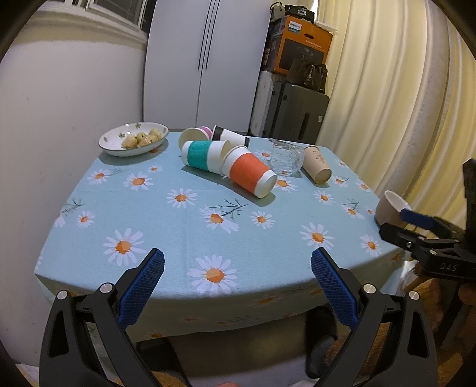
Input: Would a 0.1 metres slot accommodate the teal-banded cup located at (204, 155) widthwise? (Y/N)
Output: Y.
Input: How far back from the lens is the orange-banded cup located at (240, 165)? A rough figure will do.
Output: That's 0.33 metres.
Input: Check which of the teal-banded cup located at (204, 155) and the tan paper cup located at (314, 164) is farther from the camera.
Output: The tan paper cup.
